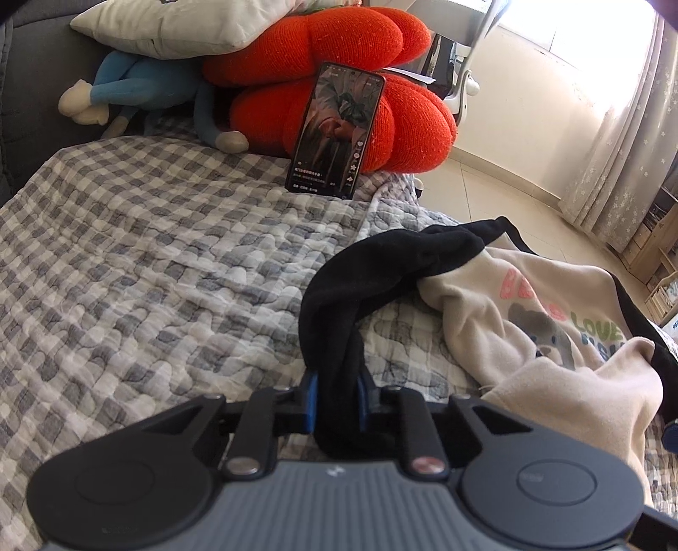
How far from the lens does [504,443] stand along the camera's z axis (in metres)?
0.06

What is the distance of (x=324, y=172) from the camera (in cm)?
32.2

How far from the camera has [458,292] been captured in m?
0.20

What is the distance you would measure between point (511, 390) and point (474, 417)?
3.42 inches

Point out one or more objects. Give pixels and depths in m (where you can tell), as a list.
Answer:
- orange pumpkin cushion (418, 131): 0.349 m
- black sleeve (381, 271): 0.169 m
- cream sweatshirt (529, 321): 0.226 m
- pale pillow (178, 25)

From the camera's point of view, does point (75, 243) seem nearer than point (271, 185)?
Yes

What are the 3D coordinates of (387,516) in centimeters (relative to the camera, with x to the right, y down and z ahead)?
(0.9, 3.8, 4.5)

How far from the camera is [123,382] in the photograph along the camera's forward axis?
0.15 metres

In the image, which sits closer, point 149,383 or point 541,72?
point 149,383

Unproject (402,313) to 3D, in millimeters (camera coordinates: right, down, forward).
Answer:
(47, 11, 218)

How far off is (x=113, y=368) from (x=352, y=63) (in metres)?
0.40

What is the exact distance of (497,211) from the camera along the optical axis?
145.2cm

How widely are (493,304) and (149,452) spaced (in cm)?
22.4

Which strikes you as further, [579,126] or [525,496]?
[579,126]

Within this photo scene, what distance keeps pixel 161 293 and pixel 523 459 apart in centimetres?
22.6

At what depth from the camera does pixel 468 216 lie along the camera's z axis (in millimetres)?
1317

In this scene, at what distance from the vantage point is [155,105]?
36.8 cm

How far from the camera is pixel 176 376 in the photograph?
16.3cm
